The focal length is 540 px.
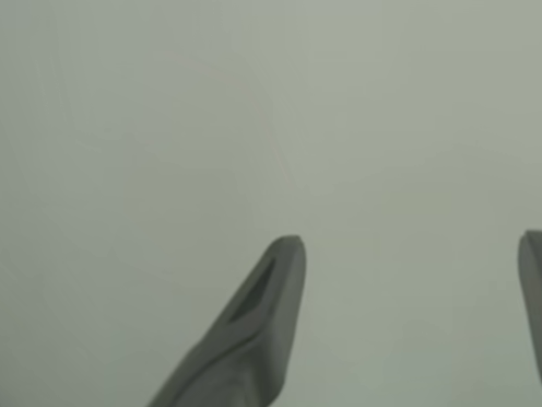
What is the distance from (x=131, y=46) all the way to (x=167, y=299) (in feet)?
0.672

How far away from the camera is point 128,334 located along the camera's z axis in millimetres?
528

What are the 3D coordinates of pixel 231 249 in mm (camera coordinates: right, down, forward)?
(-29, 35, 423)

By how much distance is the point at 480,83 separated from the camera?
280mm

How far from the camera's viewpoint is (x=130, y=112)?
427mm

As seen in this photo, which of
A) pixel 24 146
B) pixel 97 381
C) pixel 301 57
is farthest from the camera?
pixel 97 381

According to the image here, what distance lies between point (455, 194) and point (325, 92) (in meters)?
0.100

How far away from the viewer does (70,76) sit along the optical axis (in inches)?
17.58

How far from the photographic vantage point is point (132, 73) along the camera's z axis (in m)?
0.412

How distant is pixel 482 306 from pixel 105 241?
12.67 inches

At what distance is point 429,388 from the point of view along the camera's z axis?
0.370 m

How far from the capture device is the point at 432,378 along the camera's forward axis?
36.6cm

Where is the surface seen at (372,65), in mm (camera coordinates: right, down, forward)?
(58, -80, 312)

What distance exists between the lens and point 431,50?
289 mm

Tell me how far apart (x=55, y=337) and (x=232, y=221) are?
0.286 m

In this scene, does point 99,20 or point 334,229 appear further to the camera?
point 99,20

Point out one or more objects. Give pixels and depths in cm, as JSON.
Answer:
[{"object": "pale wall", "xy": [449, 4], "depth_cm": 27.6}]

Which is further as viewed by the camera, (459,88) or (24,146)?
(24,146)
